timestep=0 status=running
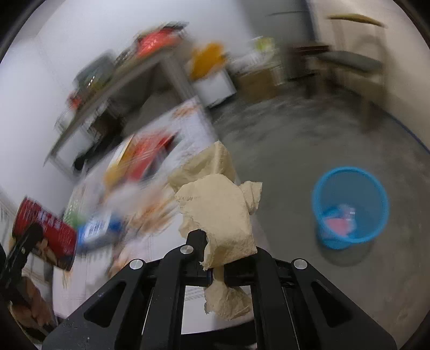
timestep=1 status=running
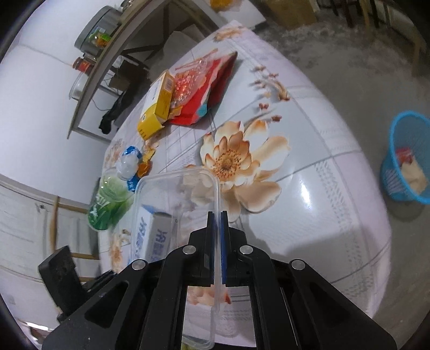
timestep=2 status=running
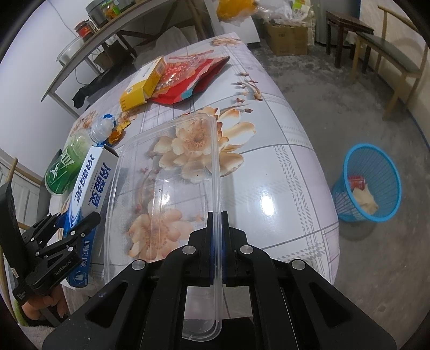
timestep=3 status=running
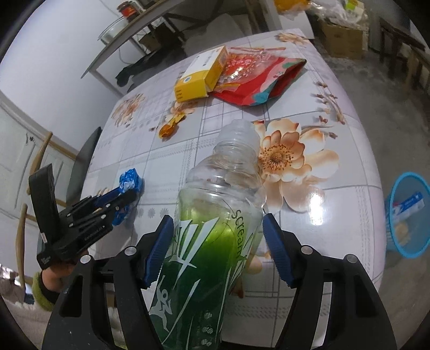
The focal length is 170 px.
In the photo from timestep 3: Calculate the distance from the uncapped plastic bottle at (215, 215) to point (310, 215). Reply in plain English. Straight-line distance, the uncapped plastic bottle at (215, 215) to point (310, 215): 3.6 in.
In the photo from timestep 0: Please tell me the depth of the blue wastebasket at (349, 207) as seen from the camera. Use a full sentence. The blue wastebasket at (349, 207) is at a depth of 17.5 in.
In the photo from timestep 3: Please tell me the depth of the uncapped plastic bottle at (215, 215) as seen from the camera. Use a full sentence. Measured from the camera, the uncapped plastic bottle at (215, 215) is 3.9 in away.
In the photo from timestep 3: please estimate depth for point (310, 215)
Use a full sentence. Point (310, 215) lies at roughly 5.2 in from the camera.
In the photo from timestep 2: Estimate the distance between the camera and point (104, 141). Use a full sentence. In camera coordinates, point (104, 141) has a depth of 9.8 in.
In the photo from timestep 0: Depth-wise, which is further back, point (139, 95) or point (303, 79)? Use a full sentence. Comparing point (303, 79) and point (139, 95), the more distant object is point (139, 95).
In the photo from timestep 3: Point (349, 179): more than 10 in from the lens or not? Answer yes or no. No
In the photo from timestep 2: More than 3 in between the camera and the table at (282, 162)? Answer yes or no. Yes
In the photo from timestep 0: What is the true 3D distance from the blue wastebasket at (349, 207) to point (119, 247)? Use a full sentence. The real-world distance between the blue wastebasket at (349, 207) and point (119, 247) is approximately 26.1 in.
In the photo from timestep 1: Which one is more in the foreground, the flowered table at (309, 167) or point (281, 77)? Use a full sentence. Between point (281, 77) and the flowered table at (309, 167), the nearer to the camera turns out to be the flowered table at (309, 167).
